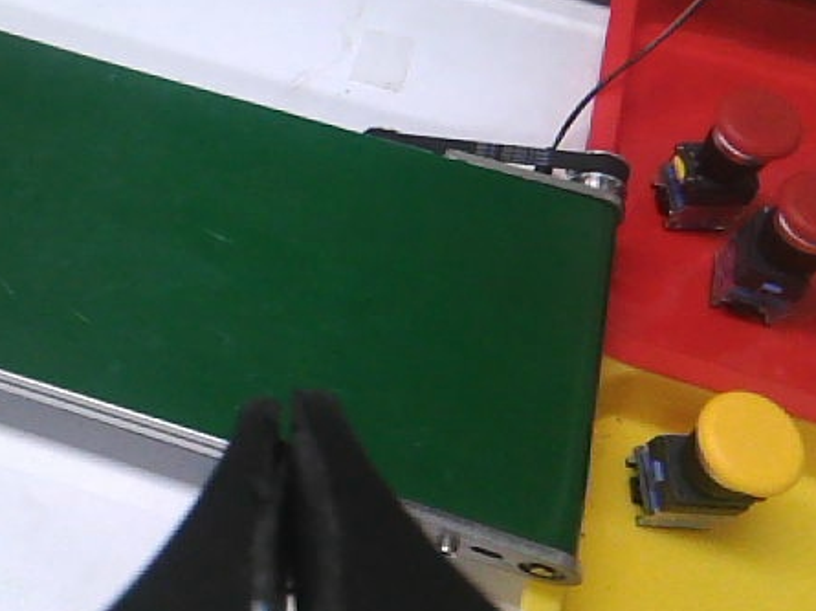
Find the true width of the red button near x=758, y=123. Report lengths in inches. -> 1.3 inches
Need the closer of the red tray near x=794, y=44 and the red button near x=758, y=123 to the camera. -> the red button
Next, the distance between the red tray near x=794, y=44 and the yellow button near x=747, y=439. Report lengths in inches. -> 11.3 inches
